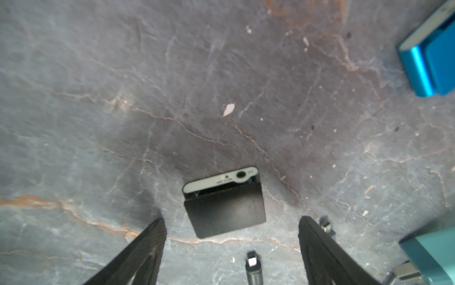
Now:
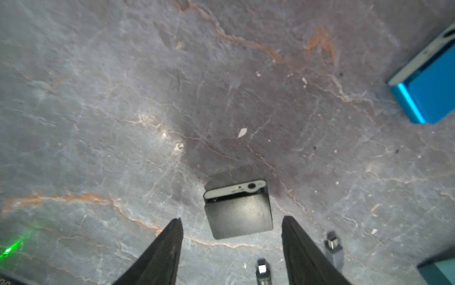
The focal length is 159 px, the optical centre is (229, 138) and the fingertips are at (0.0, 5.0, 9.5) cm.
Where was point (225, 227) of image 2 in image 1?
[211, 224]
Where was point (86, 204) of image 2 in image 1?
[23, 210]
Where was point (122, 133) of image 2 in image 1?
[62, 112]
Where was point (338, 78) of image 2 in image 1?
[345, 40]
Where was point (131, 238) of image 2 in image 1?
[94, 245]
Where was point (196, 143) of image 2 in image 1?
[170, 124]
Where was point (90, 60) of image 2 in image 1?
out of view
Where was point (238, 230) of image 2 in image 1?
[226, 226]
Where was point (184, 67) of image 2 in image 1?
[145, 14]
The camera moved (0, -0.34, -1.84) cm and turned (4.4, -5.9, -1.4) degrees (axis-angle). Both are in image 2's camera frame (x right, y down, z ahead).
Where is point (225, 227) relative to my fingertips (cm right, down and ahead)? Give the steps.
Match in image 1: (211, 224)
Lens distortion: small, but non-square pixels can throw off triangulation
Depth ~ 10.7 cm
Right of the camera ~ -0.2 cm
Down from the camera ~ 5.6 cm
Offset = (right, down, depth) - fingertips = (-0.2, 5.6, 10.7) - (0.0, 5.0, 9.5) = (-0.2, 0.6, 1.2) cm
Would the fingertips close on that exact spot? maybe
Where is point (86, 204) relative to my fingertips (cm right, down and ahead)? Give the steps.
Match in image 1: (23, 210)
Lens distortion: small
With the camera's turn undone = (23, 210) rotated by (-4.4, 5.9, 1.4) degrees = (54, 211)
Shift in x = 54 - 86 = -32 px
Pixels from centre = 54 - 229 = -175 px
Depth = (focal length * move right - pixels from centre * move ahead) / shift = (159 * 0 - (-175) * (-1.84)) / (-32) = (0 - 322) / (-32) = -322 / (-32) = 10.1 cm
Right of the camera ~ -9.1 cm
Down from the camera ~ 4.0 cm
Offset = (right, down, depth) - fingertips = (-9.1, 4.0, 10.1) - (0.0, 5.0, 9.5) = (-9.1, -1.0, 0.6) cm
Would the fingertips close on that exact spot? no
